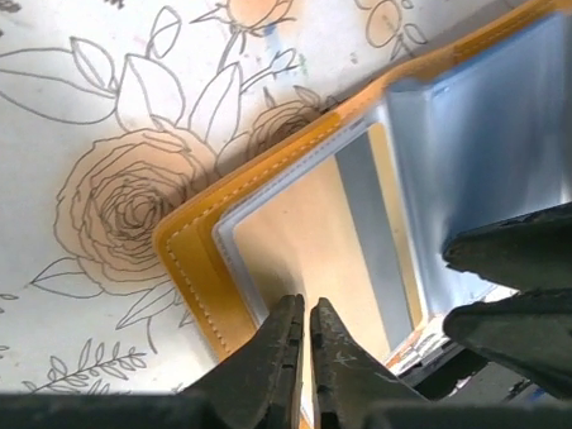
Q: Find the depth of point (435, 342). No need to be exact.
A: 22 cm.
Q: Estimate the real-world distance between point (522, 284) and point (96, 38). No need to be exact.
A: 15 cm.
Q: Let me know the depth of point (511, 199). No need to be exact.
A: 19 cm.
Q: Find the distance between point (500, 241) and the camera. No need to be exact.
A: 17 cm.
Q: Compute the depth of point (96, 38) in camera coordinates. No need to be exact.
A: 11 cm.
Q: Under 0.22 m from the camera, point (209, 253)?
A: Yes.
